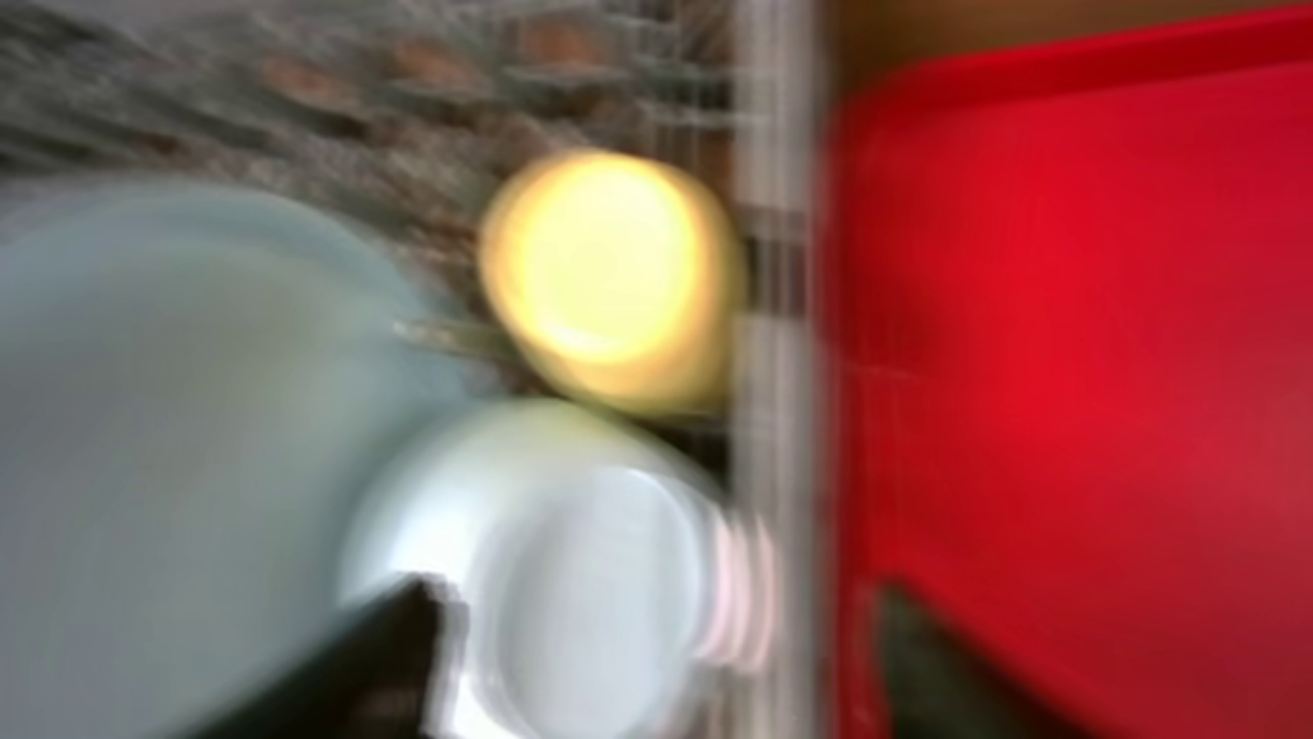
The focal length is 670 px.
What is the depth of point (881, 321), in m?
0.256
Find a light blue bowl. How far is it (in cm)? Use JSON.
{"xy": [206, 432], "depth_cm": 25.2}
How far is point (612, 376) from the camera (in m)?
0.181
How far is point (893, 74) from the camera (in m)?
0.249
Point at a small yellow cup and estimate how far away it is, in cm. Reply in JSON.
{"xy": [610, 278], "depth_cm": 16.9}
